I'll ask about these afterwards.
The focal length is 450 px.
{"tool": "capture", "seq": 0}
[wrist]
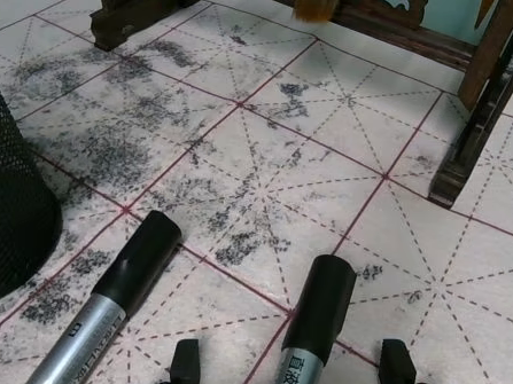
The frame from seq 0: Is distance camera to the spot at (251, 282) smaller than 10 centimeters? no
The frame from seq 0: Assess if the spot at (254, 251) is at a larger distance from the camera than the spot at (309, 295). yes
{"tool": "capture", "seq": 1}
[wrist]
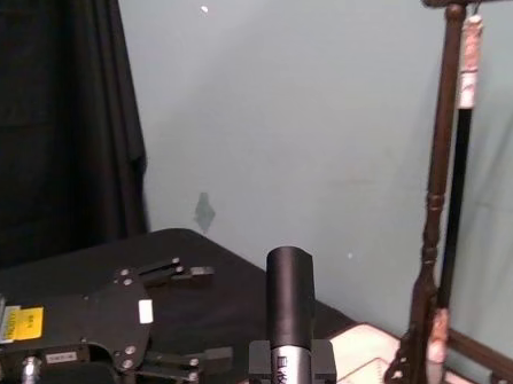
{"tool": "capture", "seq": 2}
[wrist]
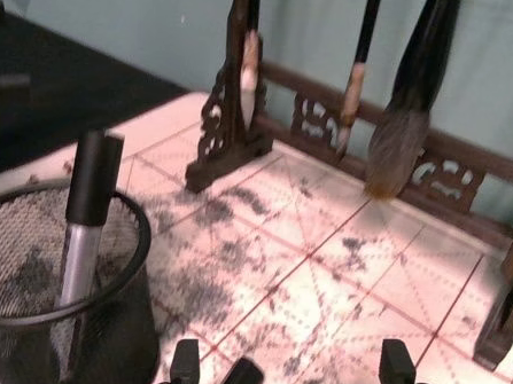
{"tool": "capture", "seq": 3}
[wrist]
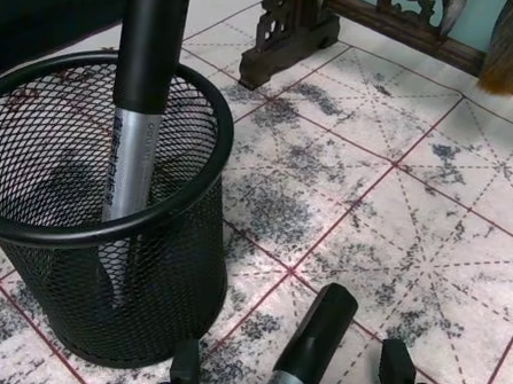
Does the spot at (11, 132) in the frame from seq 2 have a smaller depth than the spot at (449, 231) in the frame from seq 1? no
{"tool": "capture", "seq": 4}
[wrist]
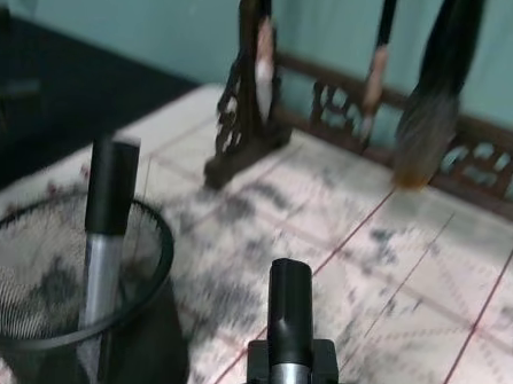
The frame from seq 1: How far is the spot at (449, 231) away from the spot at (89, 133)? ~74.1 centimeters
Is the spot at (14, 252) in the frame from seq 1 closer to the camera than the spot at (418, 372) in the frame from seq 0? no
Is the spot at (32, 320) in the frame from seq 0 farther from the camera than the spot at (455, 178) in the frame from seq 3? no
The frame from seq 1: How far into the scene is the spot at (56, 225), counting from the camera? ~89.2 centimeters
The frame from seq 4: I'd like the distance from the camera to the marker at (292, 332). ~15.7 centimeters
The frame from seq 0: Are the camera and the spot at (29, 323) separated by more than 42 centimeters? no
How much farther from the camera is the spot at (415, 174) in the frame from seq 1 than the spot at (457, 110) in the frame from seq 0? 14.9 centimeters
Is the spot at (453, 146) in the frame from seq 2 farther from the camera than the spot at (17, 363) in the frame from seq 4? yes
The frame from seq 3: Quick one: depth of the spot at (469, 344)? ~19.8 centimeters
